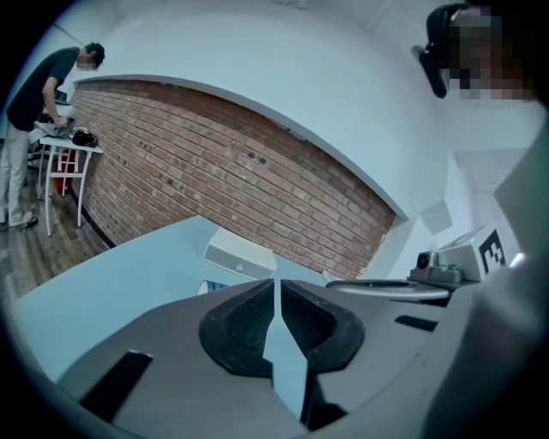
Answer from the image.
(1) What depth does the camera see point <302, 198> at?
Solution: 720 mm
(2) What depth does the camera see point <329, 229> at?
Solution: 768 mm
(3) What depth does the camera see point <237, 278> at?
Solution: 393 mm
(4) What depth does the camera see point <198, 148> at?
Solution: 616 mm
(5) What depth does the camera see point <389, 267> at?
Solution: 694 mm
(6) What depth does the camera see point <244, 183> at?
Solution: 677 mm
